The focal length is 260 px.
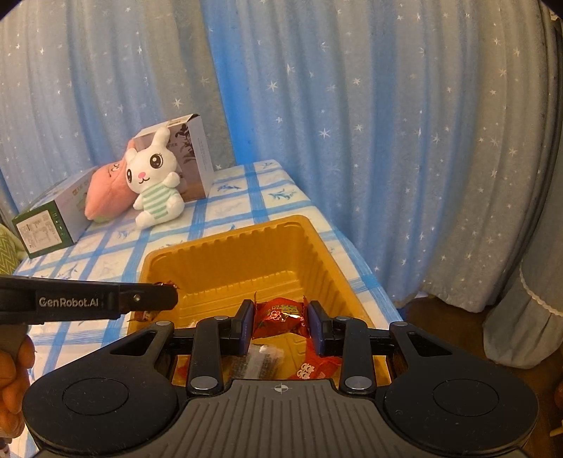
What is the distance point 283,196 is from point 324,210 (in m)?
0.32

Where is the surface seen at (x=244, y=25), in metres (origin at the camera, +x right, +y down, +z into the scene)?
(-0.096, -0.587, 0.527)

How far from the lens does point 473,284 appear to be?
93.4 cm

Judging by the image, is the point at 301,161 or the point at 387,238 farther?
the point at 387,238

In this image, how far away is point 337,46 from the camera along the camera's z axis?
528 mm

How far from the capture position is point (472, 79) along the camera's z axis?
52.8 cm

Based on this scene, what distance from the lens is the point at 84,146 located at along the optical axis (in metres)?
0.71

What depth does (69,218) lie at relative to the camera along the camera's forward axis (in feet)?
1.60

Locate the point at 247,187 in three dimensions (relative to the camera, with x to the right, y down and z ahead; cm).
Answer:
(-7.3, -12.9, 59.5)

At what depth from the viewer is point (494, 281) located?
0.86 metres

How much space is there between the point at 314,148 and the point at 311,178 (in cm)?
9.1

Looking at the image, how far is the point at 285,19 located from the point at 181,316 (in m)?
0.68

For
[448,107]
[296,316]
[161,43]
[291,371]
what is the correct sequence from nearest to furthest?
[296,316] → [291,371] → [161,43] → [448,107]

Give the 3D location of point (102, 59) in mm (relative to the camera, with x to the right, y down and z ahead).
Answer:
(-555, -576, 533)

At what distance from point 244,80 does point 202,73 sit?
12.1 centimetres

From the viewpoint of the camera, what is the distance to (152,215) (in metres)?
0.48

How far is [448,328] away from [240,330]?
1238mm

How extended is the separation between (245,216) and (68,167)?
820 mm

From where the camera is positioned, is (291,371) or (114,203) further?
(114,203)

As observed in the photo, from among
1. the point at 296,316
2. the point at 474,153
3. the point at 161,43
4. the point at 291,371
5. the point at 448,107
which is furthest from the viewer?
the point at 474,153

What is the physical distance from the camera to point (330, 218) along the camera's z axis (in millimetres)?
829

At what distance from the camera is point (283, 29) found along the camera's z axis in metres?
0.50

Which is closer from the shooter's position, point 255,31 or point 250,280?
point 250,280
